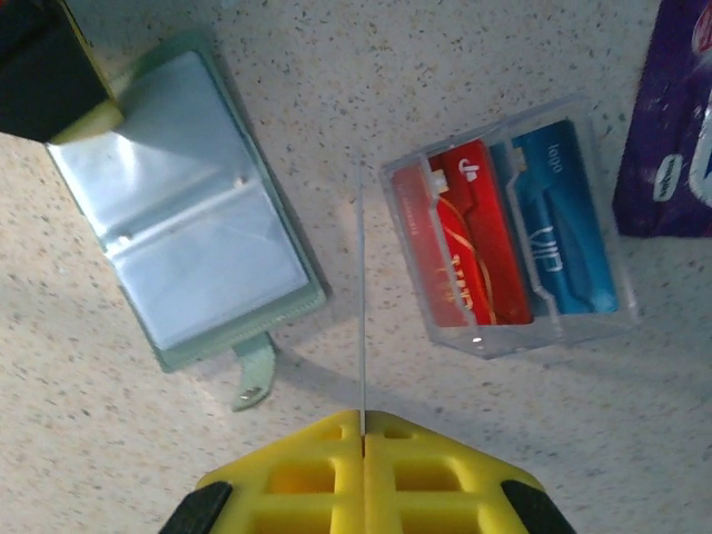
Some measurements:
Check the length of the blue credit card. Answer in millimetres. -> About 84 mm
Would a ruler show the blue credit card as wider than 10 mm? -> Yes
What's the distance from my viewpoint to the blue credit card? Answer in millimetres. -> About 189 mm
